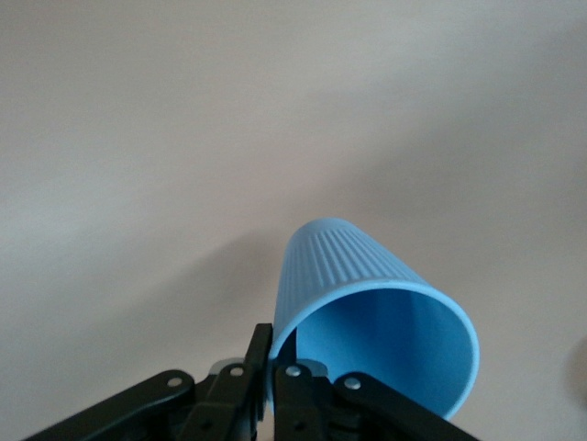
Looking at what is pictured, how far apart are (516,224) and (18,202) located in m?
0.49

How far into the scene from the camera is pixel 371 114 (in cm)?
34.0

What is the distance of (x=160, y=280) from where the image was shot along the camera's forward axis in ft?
1.12

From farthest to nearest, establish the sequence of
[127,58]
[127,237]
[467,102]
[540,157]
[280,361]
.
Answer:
[540,157] → [467,102] → [127,237] → [127,58] → [280,361]

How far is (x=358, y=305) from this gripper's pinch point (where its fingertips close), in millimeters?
84

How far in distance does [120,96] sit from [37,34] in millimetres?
75

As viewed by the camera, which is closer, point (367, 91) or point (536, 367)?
point (367, 91)

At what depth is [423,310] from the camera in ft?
0.57

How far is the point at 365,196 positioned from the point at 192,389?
277 millimetres

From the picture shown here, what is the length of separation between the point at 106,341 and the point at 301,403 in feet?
1.04

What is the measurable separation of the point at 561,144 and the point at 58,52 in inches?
19.30

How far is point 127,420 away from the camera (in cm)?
9.3

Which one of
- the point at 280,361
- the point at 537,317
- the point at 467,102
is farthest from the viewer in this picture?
the point at 537,317

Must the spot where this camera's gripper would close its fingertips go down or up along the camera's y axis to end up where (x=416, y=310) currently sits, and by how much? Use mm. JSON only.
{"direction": "up", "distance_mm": 19}

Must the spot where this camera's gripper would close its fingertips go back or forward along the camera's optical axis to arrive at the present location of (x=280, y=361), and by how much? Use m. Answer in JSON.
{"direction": "back", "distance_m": 0.033}

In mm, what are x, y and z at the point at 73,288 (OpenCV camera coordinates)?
(-208, 60, 330)

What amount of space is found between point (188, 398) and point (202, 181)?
24.5 centimetres

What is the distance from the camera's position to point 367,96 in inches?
13.24

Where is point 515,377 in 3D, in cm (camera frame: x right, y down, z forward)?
(26.7, 18.6, 42.9)

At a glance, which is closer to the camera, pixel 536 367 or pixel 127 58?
pixel 127 58

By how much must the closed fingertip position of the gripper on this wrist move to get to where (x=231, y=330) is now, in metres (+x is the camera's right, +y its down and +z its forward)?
(-0.056, 0.045, 0.198)

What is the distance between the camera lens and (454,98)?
349 mm

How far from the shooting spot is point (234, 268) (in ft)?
1.15

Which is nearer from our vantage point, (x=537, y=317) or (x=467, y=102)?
(x=467, y=102)

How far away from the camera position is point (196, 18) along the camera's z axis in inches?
11.88

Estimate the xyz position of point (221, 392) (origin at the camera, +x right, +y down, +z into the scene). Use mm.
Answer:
(-22, 49, 104)

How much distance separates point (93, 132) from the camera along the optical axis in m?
0.31
